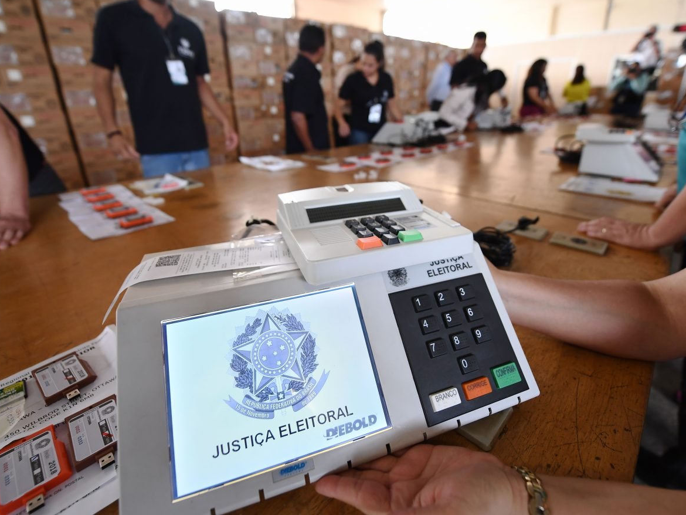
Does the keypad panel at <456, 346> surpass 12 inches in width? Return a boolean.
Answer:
false
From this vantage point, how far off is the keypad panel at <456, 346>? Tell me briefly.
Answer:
15.1 inches or so.
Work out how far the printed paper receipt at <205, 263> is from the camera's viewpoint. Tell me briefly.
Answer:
Around 15.6 inches.
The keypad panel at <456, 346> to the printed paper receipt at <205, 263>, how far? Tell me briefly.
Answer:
Looks like 9.9 inches.
